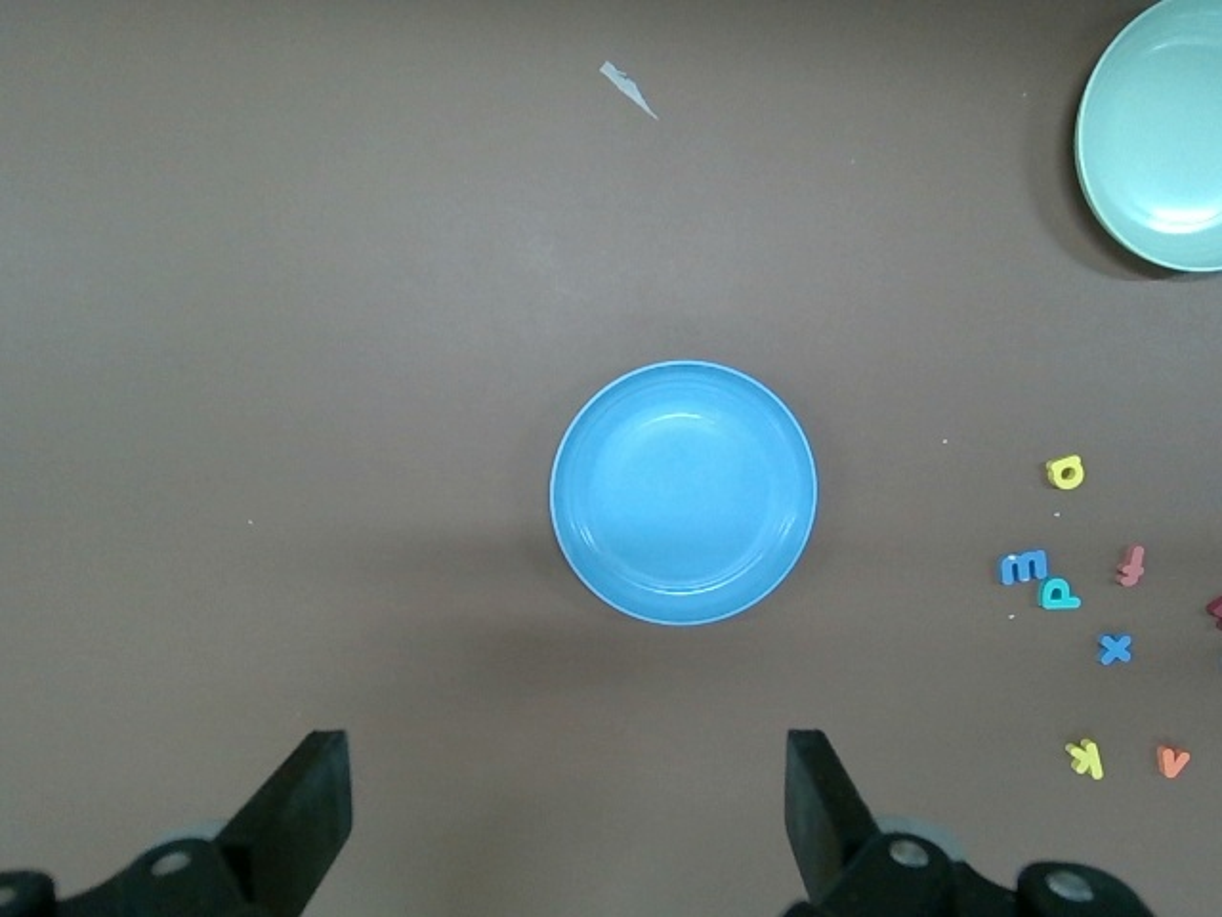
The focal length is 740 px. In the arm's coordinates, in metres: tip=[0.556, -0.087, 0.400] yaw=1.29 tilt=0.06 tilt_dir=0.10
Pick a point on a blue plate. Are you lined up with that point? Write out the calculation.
Blue plate: pixel (684, 488)
Spot straight below the gripper: (592, 475)
Gap right in the image ≈ 0.070 m
Gap up in the image ≈ -0.012 m
Image right, in the arm's axes = (cos(yaw), sin(yaw)) = (cos(1.29), sin(1.29)) = (0.277, 0.961)
Image up, in the arm's axes = (-sin(yaw), cos(yaw)) = (-0.961, 0.277)
Move = gap right · image right + gap up · image up = 0.070 · (0.277, 0.961) + (-0.012) · (-0.961, 0.277) = (0.031, 0.064) m
Goal = tip + move = (0.556, -0.087) + (0.031, 0.064) = (0.587, -0.023) m
Length of the move = √(0.031² + 0.064²) = 0.071 m
Lined up (within 0.02 m)? 0.071 ≥ 0.02, so no
